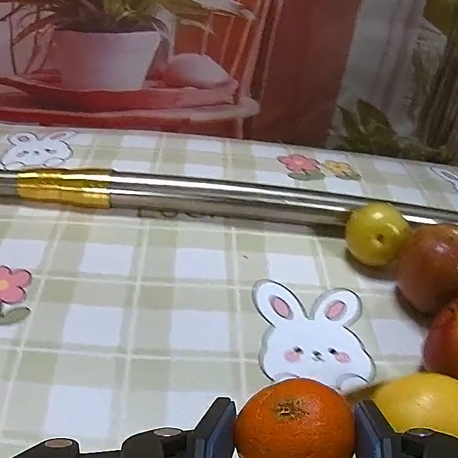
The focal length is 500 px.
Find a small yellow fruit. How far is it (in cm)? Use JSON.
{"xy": [376, 231], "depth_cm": 35.4}
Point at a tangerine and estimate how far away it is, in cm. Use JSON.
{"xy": [295, 429], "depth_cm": 13.1}
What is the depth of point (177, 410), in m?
0.26
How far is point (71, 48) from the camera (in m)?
0.54
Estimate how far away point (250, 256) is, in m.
0.36
